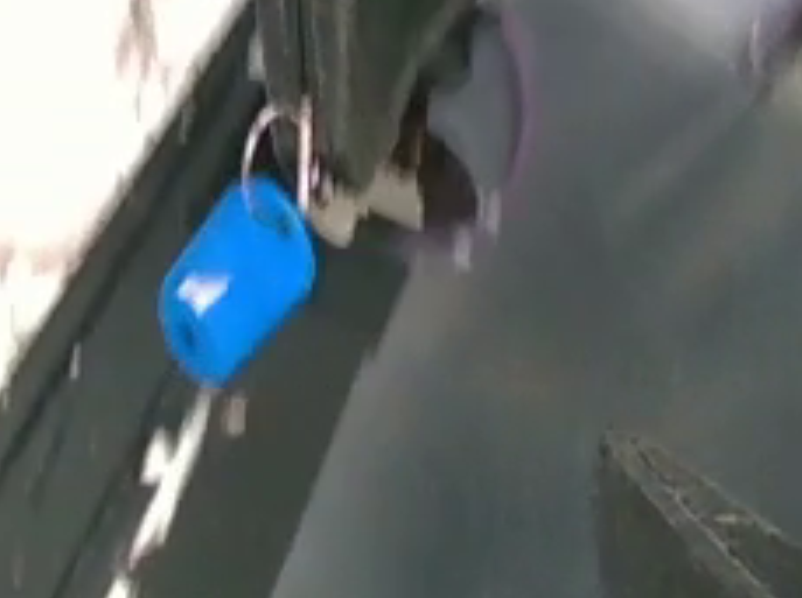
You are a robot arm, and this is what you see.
Grasp planning: width of the blue tag near [243, 274]?
2.0 centimeters.
How far away does the blue tag near [243, 274] sit from the point where this was shot?
22.4 centimeters.
